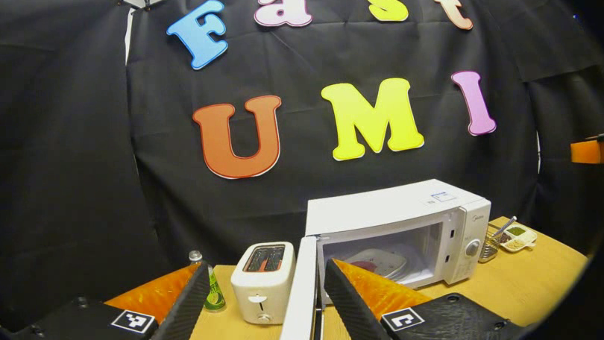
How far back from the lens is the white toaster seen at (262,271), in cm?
43.7
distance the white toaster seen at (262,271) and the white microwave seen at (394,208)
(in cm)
31.2
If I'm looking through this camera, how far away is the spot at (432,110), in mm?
764
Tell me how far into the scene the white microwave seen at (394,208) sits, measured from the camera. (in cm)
48.4
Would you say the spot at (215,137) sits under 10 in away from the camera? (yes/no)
No.
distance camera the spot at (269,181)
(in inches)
30.3
